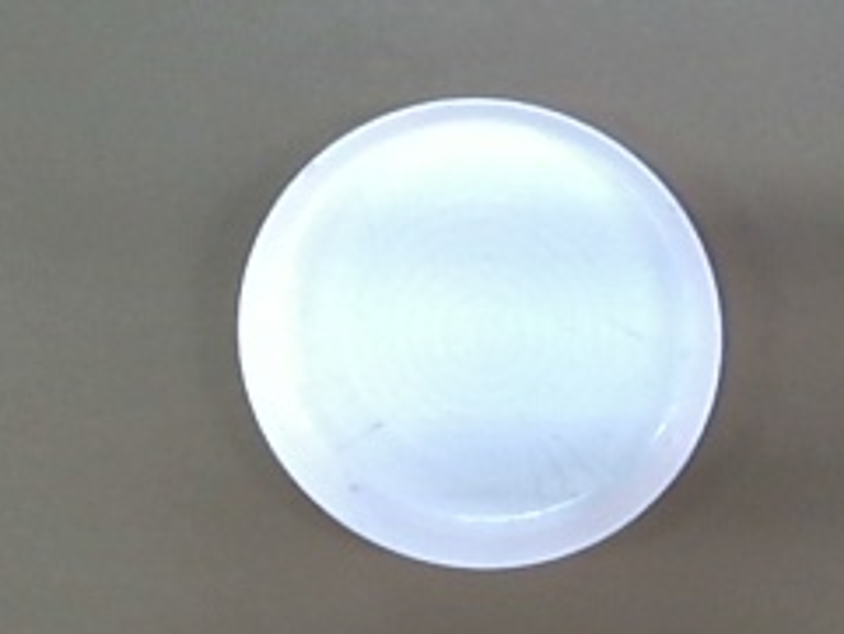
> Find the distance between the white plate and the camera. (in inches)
20.7 inches
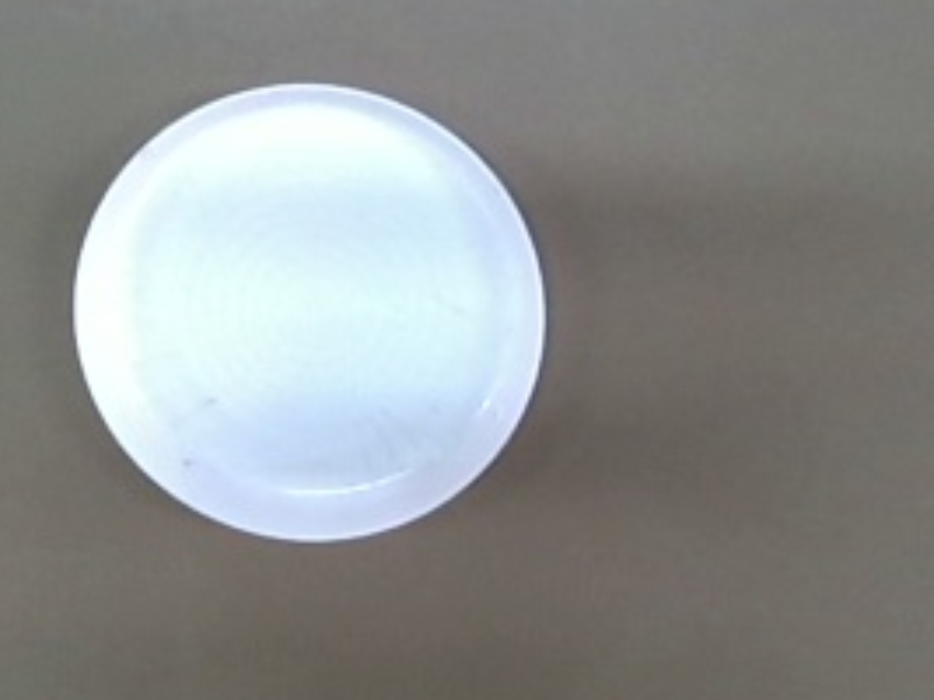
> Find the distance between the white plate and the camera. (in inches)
21.3 inches
